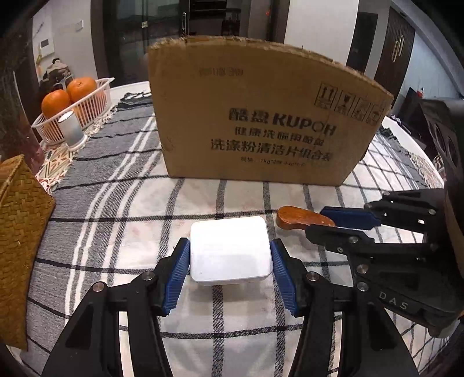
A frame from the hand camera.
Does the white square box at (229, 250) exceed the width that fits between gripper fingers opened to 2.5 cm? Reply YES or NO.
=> YES
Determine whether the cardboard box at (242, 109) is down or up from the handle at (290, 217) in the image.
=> up
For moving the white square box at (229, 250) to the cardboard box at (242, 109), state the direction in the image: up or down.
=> up
